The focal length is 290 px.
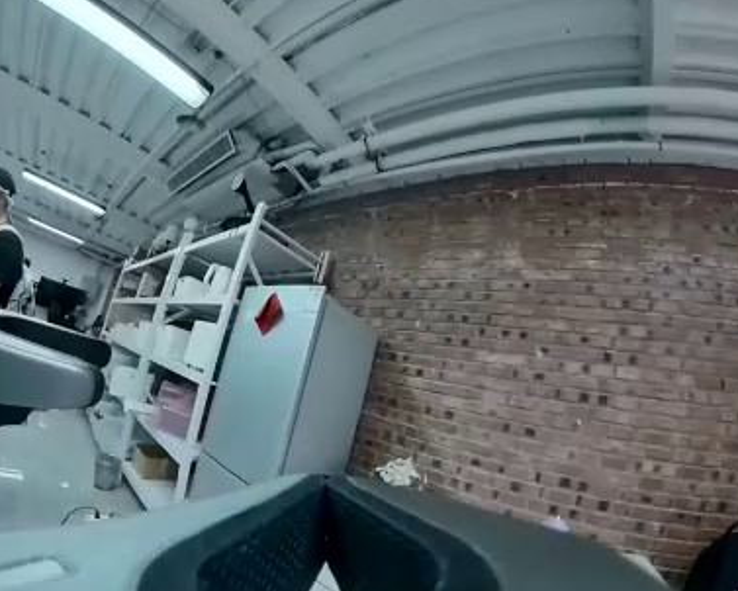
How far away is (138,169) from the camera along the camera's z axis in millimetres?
2605

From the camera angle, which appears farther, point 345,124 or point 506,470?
point 345,124

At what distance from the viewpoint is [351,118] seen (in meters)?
2.020

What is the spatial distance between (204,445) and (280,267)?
124.1 cm

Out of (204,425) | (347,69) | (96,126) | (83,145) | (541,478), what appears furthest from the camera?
(83,145)

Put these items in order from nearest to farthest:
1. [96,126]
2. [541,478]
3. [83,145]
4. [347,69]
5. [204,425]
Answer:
[541,478], [204,425], [347,69], [96,126], [83,145]

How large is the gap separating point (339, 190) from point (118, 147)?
97.68 inches

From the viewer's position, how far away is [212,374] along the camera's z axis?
129.2 centimetres

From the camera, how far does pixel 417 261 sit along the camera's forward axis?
1772 millimetres

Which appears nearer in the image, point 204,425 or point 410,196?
point 204,425

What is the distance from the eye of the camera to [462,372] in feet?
4.586

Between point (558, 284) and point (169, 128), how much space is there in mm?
3202

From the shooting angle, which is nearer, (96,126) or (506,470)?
(506,470)

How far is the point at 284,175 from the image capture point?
2.215 metres

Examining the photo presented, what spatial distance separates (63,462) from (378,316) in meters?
2.656

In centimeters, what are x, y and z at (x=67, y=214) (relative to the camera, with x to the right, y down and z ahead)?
(-489.4, -155.3, 340.8)

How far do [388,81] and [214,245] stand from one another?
1527 millimetres

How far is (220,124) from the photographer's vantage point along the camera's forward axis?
85.00 inches

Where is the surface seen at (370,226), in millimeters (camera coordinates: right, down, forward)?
(18, -484, 2070)

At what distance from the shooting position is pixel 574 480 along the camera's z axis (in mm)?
990

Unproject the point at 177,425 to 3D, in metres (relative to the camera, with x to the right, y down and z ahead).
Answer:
(-1.069, 0.723, 1.345)

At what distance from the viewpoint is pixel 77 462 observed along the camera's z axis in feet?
4.618

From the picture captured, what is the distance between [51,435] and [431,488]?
3177mm
